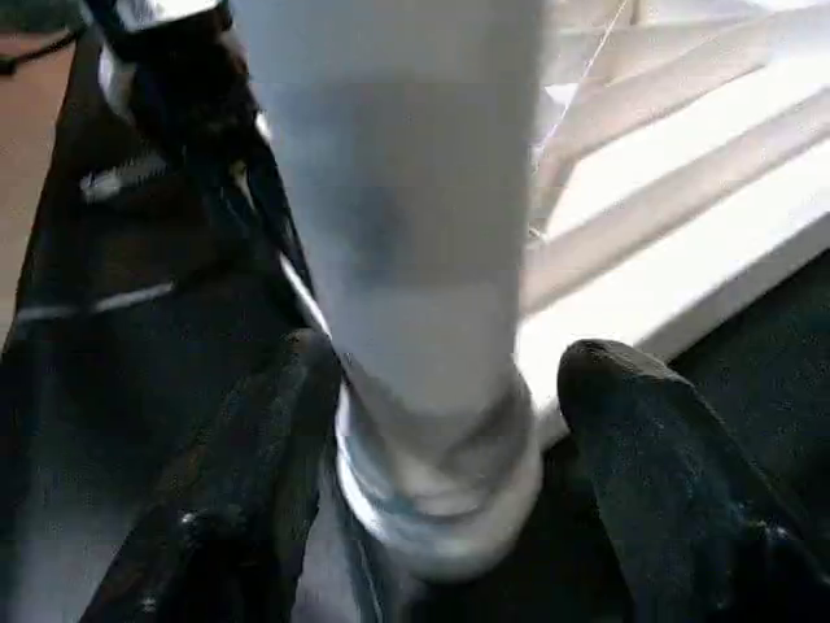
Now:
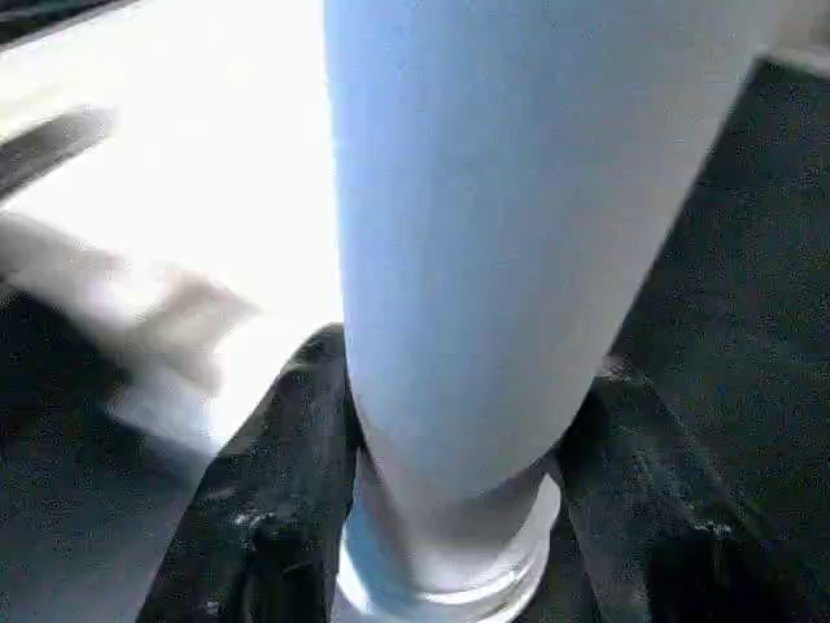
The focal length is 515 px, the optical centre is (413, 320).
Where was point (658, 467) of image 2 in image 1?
on the gripper
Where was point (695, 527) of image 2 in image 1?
on the gripper
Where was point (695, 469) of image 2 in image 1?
on the gripper
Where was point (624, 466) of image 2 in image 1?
on the gripper
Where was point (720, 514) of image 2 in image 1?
on the gripper
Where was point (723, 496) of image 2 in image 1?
on the gripper
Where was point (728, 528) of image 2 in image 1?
on the gripper
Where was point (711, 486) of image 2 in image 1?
on the gripper
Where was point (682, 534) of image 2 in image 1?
on the gripper
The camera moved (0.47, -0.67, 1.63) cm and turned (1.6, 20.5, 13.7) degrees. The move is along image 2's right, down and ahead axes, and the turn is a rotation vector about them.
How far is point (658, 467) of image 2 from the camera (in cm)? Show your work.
Same point in image 1: it moves with the camera, so can't triangulate
Depth by eye ~ 7.0 cm
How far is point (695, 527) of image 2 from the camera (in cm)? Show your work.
Same point in image 1: it moves with the camera, so can't triangulate
Depth by eye ~ 6.1 cm
